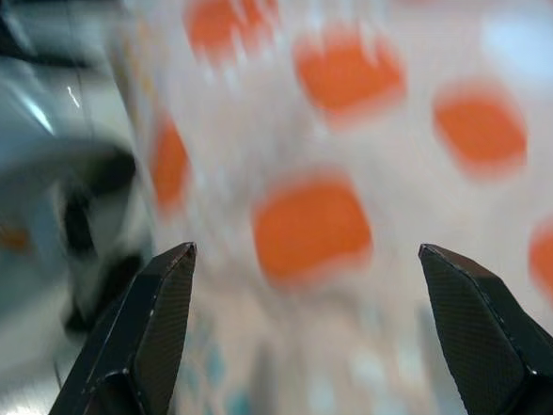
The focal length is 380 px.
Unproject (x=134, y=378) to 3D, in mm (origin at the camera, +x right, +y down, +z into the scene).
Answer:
(-25, 30, 68)

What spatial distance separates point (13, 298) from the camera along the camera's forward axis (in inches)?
29.72

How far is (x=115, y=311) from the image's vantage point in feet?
0.256

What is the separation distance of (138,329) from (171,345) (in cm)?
1.3

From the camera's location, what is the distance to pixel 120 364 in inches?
2.68

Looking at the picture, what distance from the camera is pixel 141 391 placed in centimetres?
6.9

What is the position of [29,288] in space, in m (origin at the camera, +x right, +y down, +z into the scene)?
(-0.482, 0.158, 0.747)

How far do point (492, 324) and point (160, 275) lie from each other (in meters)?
0.071

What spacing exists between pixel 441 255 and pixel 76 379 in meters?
0.084

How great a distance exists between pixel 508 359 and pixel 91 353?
82 mm

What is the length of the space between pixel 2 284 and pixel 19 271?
0.052 meters

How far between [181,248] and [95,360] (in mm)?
40

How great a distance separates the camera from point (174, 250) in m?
0.103

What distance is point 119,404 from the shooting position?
2.63 inches

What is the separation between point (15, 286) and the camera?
2.433 ft

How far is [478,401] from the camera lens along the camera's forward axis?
0.078 metres

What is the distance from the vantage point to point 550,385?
7.0 cm

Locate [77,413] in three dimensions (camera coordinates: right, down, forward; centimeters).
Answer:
(-3.1, 3.3, 6.1)
